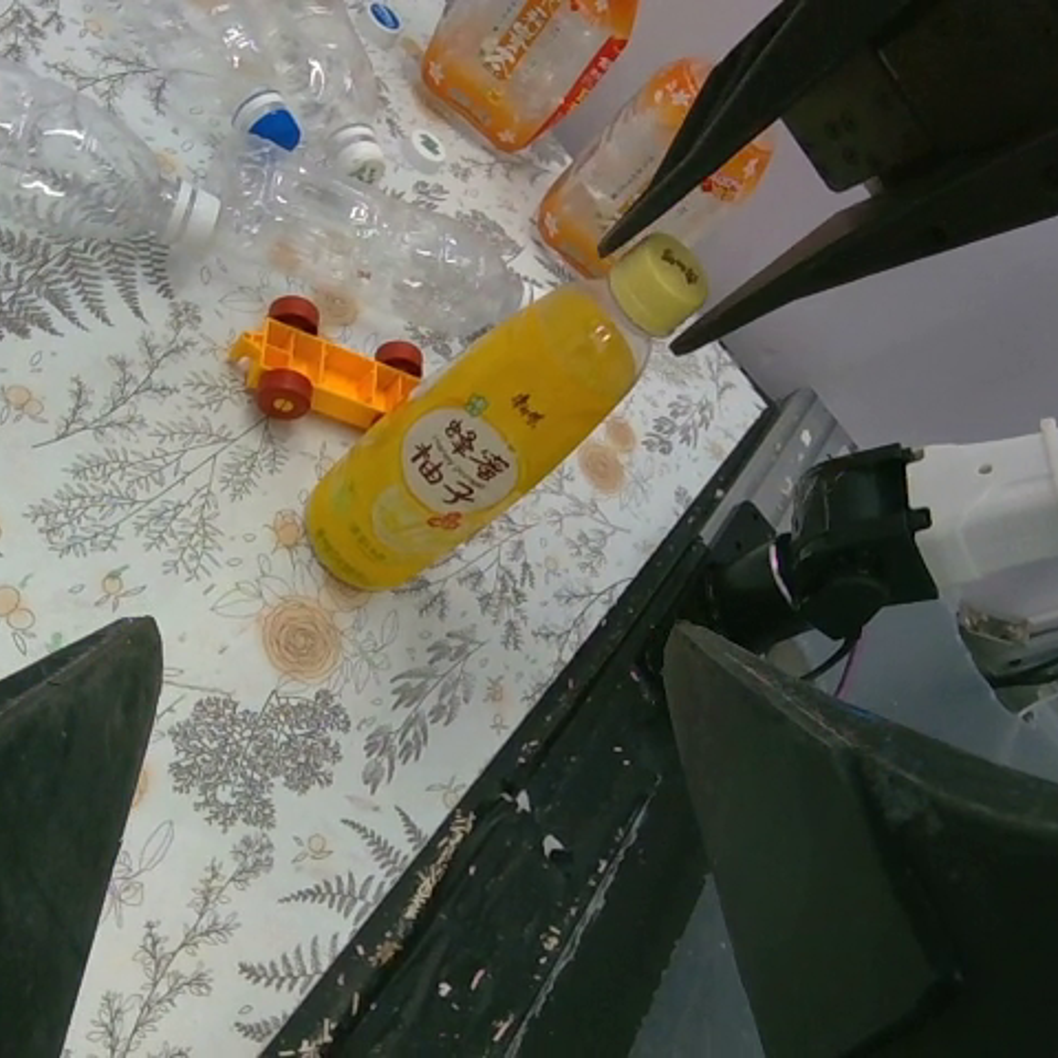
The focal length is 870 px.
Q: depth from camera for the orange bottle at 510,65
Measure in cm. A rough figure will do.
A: 60cm
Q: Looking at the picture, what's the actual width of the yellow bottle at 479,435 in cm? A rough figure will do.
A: 6cm
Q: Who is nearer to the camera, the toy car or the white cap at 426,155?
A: The toy car
